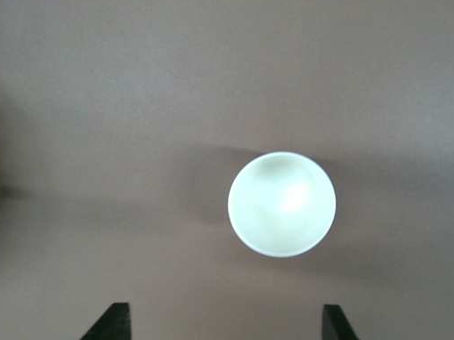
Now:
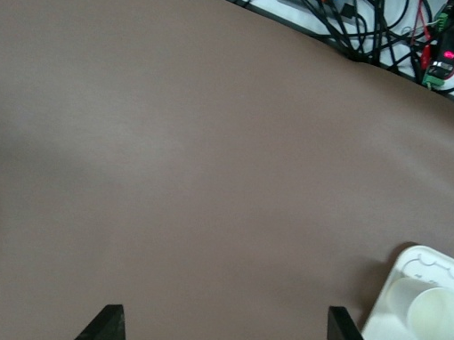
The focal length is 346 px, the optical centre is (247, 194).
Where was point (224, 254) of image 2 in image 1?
[378, 115]
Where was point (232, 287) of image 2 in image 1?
[398, 163]
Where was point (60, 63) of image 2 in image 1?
out of view
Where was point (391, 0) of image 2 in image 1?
out of view
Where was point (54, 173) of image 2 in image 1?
[94, 53]
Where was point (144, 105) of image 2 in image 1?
out of view
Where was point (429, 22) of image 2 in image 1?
out of view
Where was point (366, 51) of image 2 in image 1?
out of view
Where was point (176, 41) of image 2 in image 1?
out of view
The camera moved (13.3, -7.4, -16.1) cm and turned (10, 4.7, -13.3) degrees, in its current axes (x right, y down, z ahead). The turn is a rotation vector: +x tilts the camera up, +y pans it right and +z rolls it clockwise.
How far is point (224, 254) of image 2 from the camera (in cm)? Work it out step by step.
In image 1: (378, 115)
Lens distortion: small
With the camera's turn undone = (378, 115) rotated by (-10, -4.7, 13.3) degrees = (352, 205)
Parallax in x = 352 − 224 = 128 px
Pixels from centre = 352 − 247 = 105 px
Depth = (focal length × move right − pixels from centre × move ahead) ÷ parallax = (346 × 13.3 − 105 × (-16.1)) ÷ 128 = (4601.8 − (-1690.5)) ÷ 128 = 6292.3 ÷ 128 = 49.2 cm
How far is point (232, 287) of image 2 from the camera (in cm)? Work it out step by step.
In image 1: (398, 163)
Lens distortion: small
With the camera's turn undone = (398, 163) rotated by (-10, -4.7, 13.3) degrees = (363, 255)
Parallax in x = 363 − 232 = 131 px
Pixels from centre = 363 − 247 = 116 px
Depth = (focal length × move right − pixels from centre × move ahead) ÷ parallax = (346 × 13.3 − 116 × (-16.1)) ÷ 131 = (4601.8 − (-1867.6)) ÷ 131 = 6469.4 ÷ 131 = 49.4 cm
